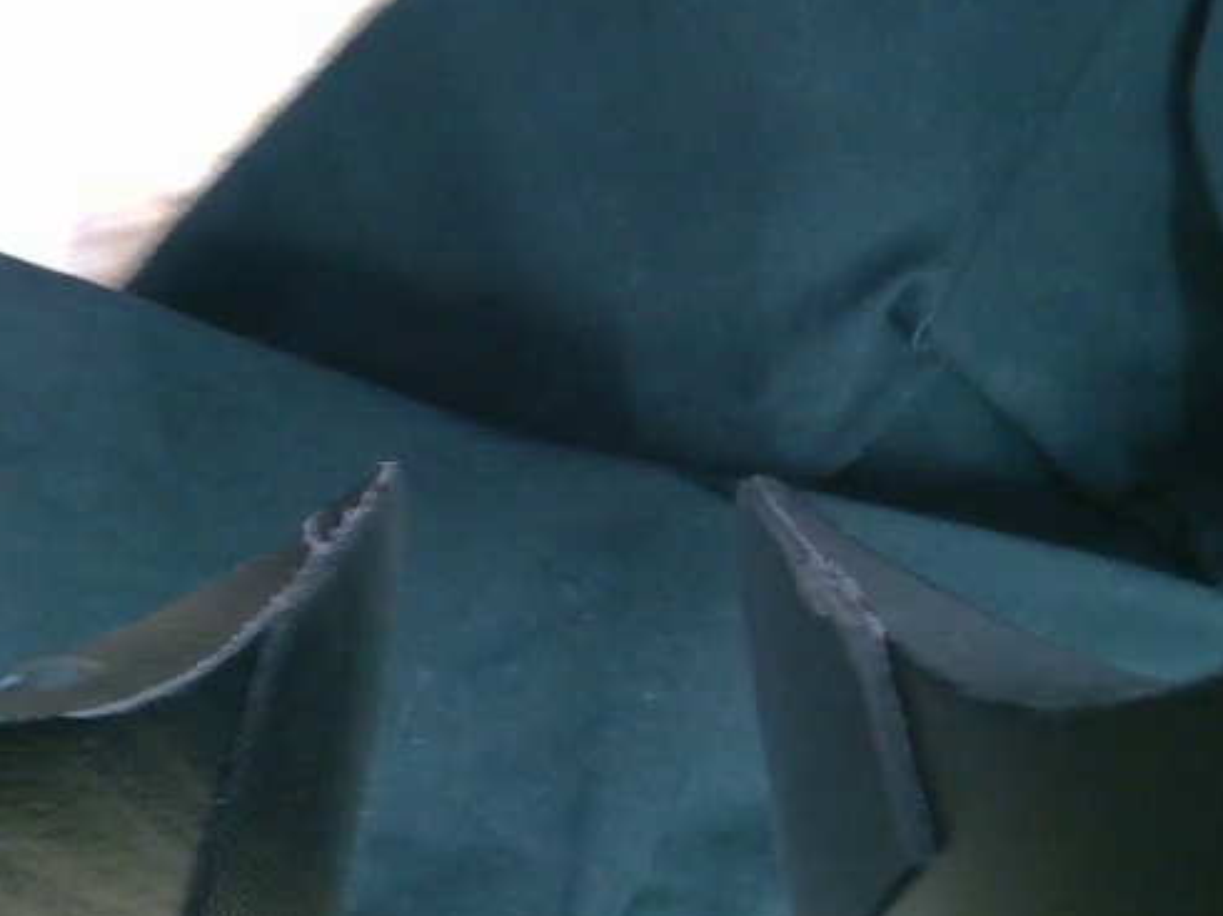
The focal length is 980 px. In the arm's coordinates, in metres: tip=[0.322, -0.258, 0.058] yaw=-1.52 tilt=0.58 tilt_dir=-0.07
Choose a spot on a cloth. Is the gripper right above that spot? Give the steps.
Cloth: pixel (887, 141)
Going straight down, the gripper lands at: (563, 412)
Gap right in the image ≈ 0.058 m
Gap up in the image ≈ 0.050 m
Image right, in the arm's axes = (cos(yaw), sin(yaw)) = (cos(-1.52), sin(-1.52)) = (0.051, -0.999)
Image up, in the arm's axes = (-sin(yaw), cos(yaw)) = (0.999, 0.051)
Move = gap right × image right + gap up × image up = 0.058 × (0.051, -0.999) + 0.050 × (0.999, 0.051) = (0.053, -0.055) m
Target = tip + move = (0.322, -0.258) + (0.053, -0.055) = (0.375, -0.313) m
Distance to move = √(0.053² + (-0.055)²) = 0.076 m
Lined up (within 0.02 m)? 0.076 ≥ 0.02, so no
